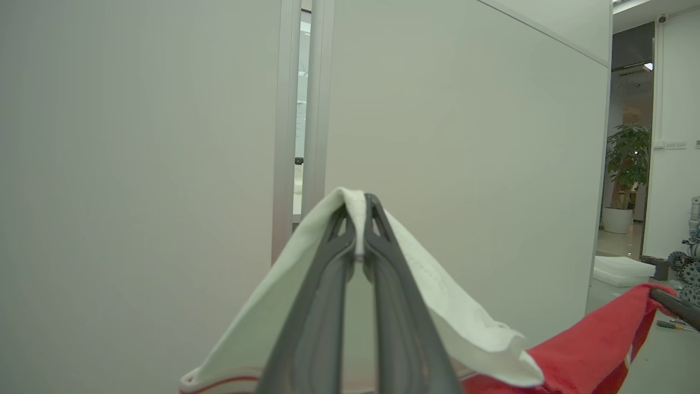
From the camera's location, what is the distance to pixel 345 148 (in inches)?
18.71

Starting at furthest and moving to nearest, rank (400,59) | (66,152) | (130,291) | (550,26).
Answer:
1. (550,26)
2. (400,59)
3. (130,291)
4. (66,152)

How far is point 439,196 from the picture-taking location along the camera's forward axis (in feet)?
1.861

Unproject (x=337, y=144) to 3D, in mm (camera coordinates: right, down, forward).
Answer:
(-22, -76, 467)

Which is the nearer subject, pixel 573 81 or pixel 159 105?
pixel 159 105

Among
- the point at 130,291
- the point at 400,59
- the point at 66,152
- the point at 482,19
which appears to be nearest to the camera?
the point at 66,152

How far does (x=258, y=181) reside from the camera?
426 mm

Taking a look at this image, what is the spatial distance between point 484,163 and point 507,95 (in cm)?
17.6

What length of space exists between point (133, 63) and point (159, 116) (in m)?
0.077

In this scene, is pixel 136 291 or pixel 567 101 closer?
pixel 136 291

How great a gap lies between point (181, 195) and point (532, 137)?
0.777 metres

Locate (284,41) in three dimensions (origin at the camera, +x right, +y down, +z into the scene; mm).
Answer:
(-107, -237, 427)

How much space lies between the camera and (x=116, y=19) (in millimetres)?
340

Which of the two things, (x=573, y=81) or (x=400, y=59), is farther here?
(x=573, y=81)

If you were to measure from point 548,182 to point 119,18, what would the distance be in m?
0.951

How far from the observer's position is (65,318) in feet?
1.114

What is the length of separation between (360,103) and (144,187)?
1.186 feet

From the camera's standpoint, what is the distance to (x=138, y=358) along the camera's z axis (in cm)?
38.0

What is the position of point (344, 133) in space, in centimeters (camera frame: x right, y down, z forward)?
(-1.1, -9.7, 47.1)

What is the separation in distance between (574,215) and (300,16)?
35.25 inches

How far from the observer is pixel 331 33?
453 mm

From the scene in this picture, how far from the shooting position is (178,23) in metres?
0.369

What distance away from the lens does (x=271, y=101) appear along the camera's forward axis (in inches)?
16.81
